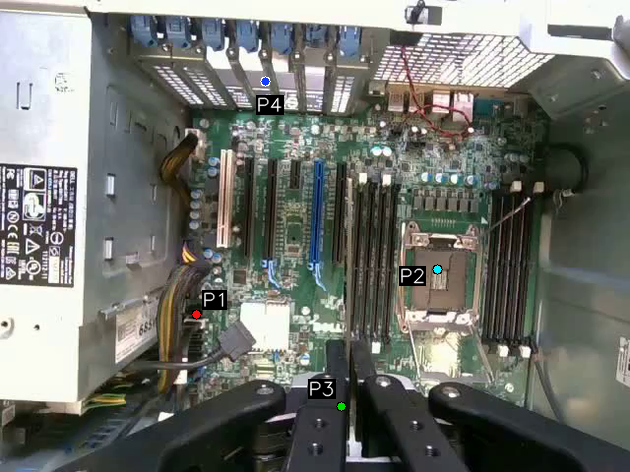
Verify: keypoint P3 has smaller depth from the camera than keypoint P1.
yep
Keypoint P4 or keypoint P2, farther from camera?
keypoint P2
